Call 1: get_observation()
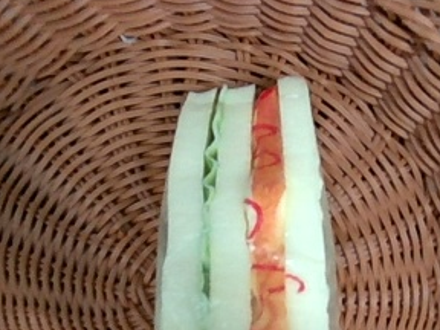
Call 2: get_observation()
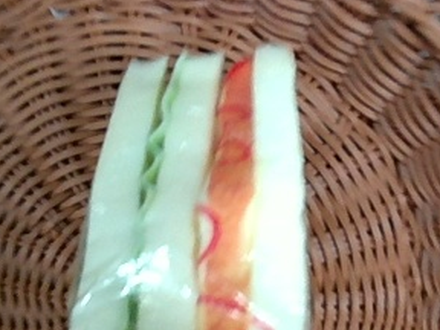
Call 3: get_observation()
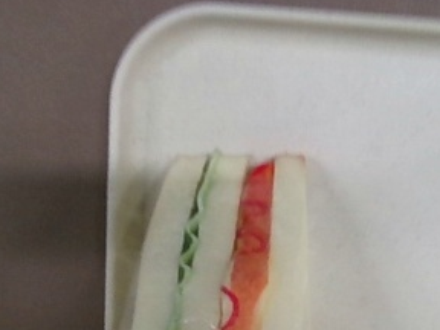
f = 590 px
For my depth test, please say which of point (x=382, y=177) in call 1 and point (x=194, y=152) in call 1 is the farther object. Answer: Point (x=382, y=177) in call 1
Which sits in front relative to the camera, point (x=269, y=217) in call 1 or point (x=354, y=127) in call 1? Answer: Point (x=269, y=217) in call 1
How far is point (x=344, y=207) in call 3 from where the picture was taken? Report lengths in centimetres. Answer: 21.6 cm
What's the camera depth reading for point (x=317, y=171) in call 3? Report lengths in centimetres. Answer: 21.7 cm
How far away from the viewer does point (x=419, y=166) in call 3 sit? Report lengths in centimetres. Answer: 21.3 cm
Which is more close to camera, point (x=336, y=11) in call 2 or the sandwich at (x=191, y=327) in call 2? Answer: The sandwich at (x=191, y=327) in call 2
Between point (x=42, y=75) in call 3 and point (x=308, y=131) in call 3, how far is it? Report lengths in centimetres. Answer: 10.0 cm
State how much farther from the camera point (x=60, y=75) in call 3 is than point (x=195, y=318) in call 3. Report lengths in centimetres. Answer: 6.9 cm
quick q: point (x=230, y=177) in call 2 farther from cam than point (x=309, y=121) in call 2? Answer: Nope
